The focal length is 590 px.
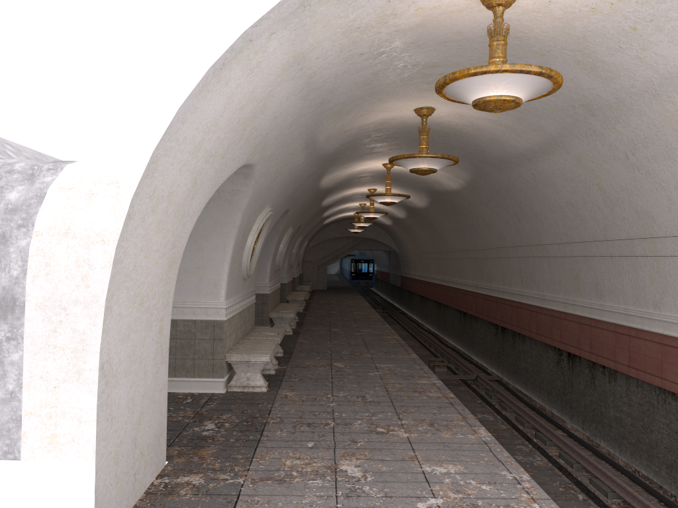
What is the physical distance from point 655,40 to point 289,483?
15.6 feet

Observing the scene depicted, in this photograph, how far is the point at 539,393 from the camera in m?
11.8

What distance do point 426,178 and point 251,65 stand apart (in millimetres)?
10675

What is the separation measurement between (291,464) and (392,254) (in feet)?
107

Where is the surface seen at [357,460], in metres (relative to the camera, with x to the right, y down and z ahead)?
(0.17, 1.88, 5.34)

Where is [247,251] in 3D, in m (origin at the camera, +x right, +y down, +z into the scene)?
(-1.40, -0.04, 8.97)

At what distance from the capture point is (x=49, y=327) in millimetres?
5170

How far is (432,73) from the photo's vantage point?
6780 mm

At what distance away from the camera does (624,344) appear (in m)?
8.32

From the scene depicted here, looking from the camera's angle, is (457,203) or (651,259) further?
(457,203)

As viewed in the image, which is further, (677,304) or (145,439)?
(677,304)

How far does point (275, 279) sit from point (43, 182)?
10.1 metres

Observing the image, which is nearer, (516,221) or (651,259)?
(651,259)

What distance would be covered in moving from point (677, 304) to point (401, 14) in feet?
16.0

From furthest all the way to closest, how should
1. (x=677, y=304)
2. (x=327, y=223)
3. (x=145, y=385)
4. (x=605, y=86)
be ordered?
(x=327, y=223) → (x=677, y=304) → (x=605, y=86) → (x=145, y=385)

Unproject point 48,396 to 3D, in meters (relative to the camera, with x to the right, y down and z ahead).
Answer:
(-2.56, 1.25, 5.16)

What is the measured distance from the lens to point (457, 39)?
18.8 ft

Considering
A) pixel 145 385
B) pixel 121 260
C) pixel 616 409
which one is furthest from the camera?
pixel 616 409

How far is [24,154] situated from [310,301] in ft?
53.1

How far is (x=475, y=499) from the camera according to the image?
452 centimetres

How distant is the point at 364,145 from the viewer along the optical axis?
10.6 m

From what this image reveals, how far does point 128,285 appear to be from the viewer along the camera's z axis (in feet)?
12.8

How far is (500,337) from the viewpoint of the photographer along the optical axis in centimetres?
1448
